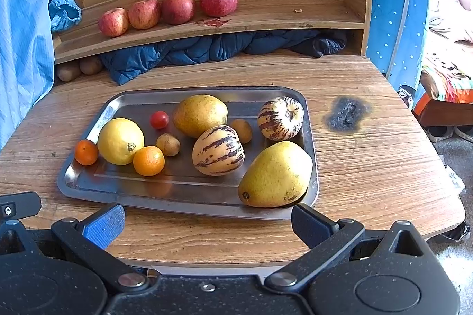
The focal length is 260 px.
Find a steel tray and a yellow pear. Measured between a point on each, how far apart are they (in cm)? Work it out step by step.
Steel tray: pixel (179, 189), depth ≈ 27.5 cm
Yellow pear: pixel (276, 178), depth ≈ 20.7 cm
Gap across the image ≈ 9.0 cm
Depth gap = 27.5 - 20.7 = 6.8 cm
Distance = √(gap across the image² + depth gap²) = √(9.0² + 6.8²) = 11.3 cm
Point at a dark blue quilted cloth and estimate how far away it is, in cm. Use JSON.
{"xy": [125, 64], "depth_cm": 46.1}
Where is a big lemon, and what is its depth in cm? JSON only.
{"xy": [121, 137], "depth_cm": 27.9}
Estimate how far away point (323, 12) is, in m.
0.417
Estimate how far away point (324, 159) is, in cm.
26.9
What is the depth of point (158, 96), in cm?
38.9
